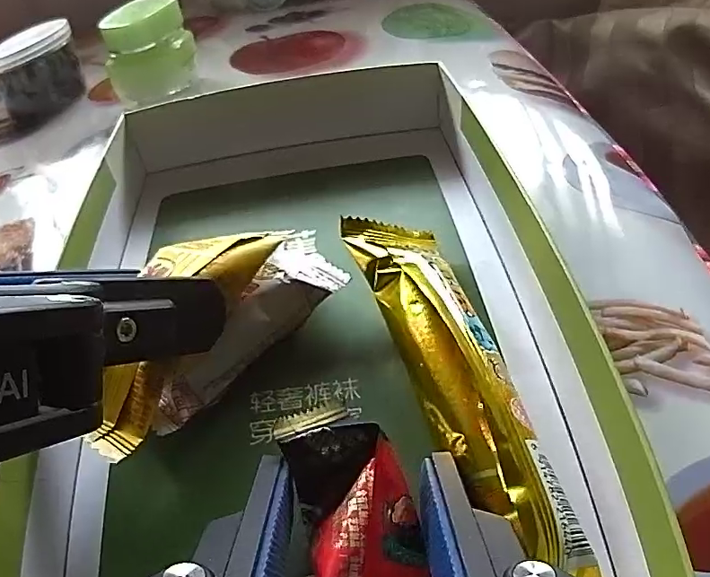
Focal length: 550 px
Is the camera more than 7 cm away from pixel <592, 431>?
yep
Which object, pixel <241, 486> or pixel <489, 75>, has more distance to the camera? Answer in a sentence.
Of pixel <241, 486> and pixel <489, 75>, the camera is farther from pixel <489, 75>.
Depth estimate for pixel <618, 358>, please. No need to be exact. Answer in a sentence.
Pixel <618, 358> lies at roughly 15 cm from the camera.
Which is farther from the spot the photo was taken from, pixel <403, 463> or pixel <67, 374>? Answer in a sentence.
Depth comparison of pixel <403, 463> and pixel <67, 374>: the farther is pixel <403, 463>.
